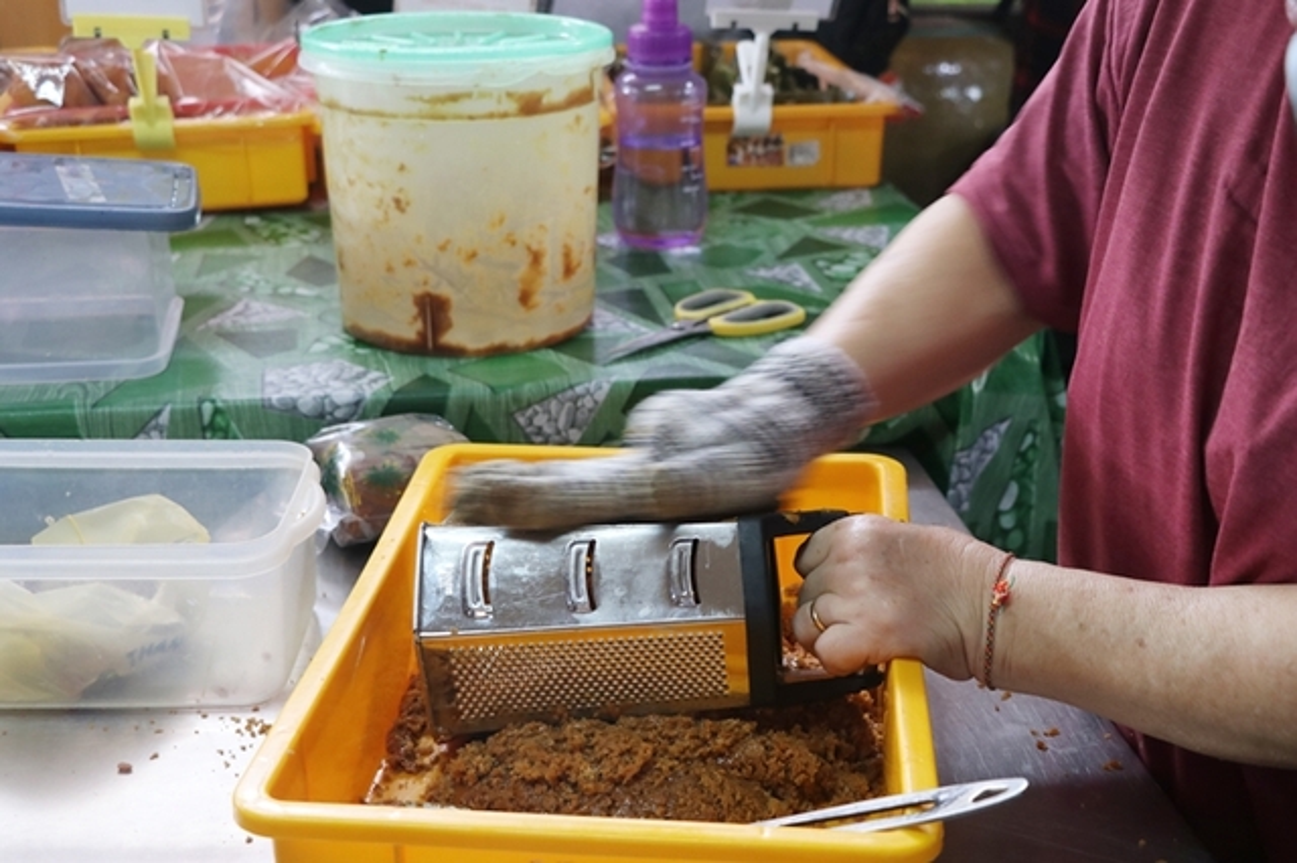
- dist the plastic container lid seen at [452, 49] to point [244, 294]: 0.33 meters
- Euclidean the plastic bucket seen at [463, 175]–the scissors seen at [718, 319]: 0.24 meters
- the metal box grater observed depth: 1.01 meters
- lens-to-grater's black plastic grip distance: 1.01 meters
- more remote of the plastic bucket and the yellow plastic tray seen at [799, 140]: the yellow plastic tray
- the plastic container lid seen at [452, 49] distance to camera: 1.35 meters
